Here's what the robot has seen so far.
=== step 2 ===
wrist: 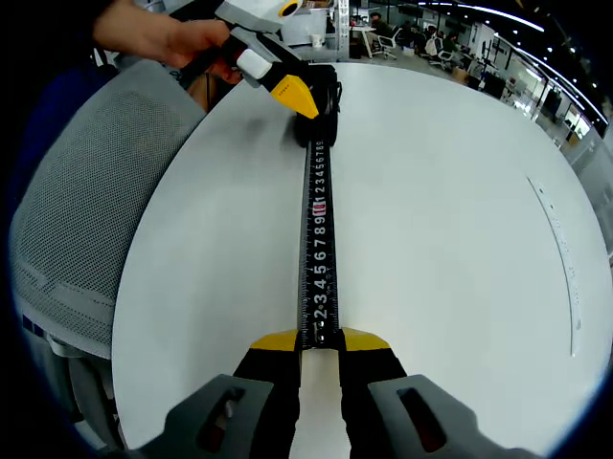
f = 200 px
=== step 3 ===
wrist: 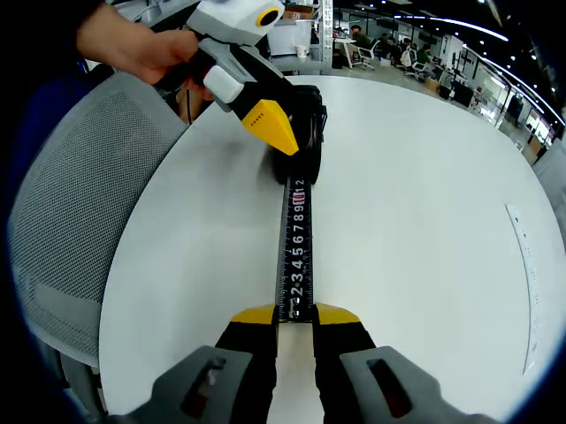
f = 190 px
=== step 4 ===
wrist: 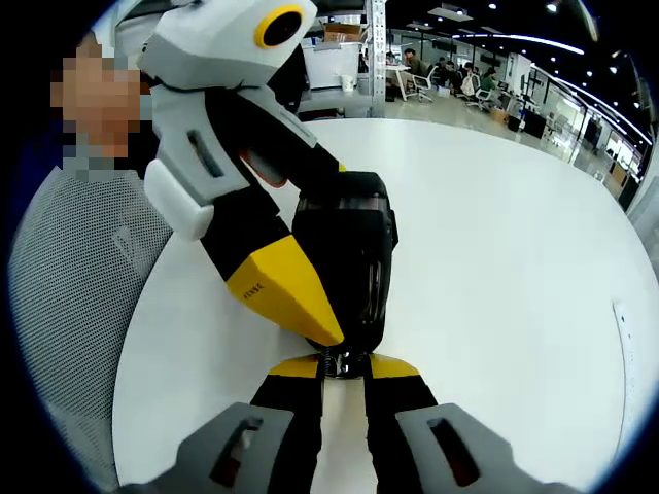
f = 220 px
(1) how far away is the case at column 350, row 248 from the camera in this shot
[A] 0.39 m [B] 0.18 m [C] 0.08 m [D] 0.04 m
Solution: C
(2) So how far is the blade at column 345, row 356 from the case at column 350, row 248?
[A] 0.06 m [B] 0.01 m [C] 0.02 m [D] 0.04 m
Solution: A
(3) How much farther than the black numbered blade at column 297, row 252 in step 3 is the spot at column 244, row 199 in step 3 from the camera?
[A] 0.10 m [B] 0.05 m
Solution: B
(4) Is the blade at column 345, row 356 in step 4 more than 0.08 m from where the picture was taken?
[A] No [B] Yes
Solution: B
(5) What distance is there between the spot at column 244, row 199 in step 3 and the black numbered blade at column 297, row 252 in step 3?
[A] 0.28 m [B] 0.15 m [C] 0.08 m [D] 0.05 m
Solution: C
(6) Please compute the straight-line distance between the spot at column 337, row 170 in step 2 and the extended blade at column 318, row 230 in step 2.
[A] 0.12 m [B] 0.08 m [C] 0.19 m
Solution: B
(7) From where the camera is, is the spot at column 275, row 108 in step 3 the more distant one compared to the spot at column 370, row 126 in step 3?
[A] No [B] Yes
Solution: A
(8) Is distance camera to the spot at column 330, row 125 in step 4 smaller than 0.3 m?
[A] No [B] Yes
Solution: A
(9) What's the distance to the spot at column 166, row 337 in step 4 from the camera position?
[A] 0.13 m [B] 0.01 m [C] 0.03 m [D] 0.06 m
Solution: A
